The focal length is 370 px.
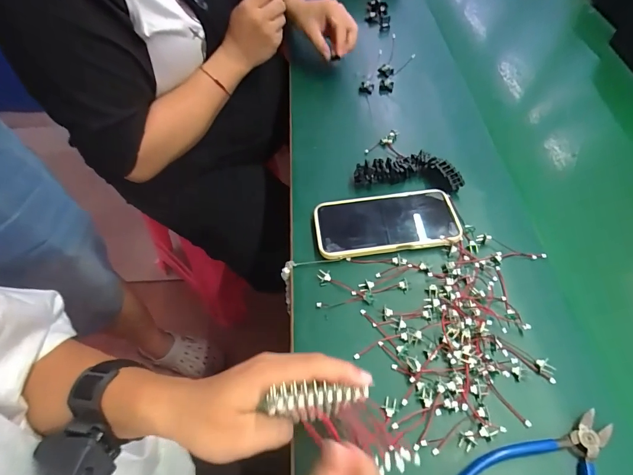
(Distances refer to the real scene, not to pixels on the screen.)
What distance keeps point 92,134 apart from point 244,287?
76.6 cm

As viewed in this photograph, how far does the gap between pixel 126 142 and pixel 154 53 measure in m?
0.132

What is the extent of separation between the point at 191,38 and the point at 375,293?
1.474 feet

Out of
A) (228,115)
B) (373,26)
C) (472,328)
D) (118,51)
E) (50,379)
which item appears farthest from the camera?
(373,26)

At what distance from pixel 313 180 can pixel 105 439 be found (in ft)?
1.372

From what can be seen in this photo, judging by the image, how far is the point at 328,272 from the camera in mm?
426

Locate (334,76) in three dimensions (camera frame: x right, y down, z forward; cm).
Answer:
(3.2, -28.3, 65.1)

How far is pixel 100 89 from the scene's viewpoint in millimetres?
487

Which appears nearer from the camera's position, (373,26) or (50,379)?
(50,379)

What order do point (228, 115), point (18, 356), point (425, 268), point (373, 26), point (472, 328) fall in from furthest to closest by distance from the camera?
point (373, 26) → point (228, 115) → point (425, 268) → point (472, 328) → point (18, 356)

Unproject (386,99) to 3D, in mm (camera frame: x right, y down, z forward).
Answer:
(122, -238, 644)

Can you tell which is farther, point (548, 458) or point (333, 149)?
point (333, 149)

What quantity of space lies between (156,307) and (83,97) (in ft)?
2.937

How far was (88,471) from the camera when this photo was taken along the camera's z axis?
0.266 m

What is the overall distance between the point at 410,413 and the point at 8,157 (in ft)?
1.750

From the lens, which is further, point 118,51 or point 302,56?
point 302,56

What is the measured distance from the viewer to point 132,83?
19.48 inches

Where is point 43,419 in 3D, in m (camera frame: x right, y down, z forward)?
(-0.234, 0.156, 0.319)

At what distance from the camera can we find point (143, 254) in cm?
124.3

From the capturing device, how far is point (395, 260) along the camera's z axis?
435mm

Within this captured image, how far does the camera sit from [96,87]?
48.5 cm

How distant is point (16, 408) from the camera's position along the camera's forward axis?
0.291 m

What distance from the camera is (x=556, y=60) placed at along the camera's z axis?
1.024 meters
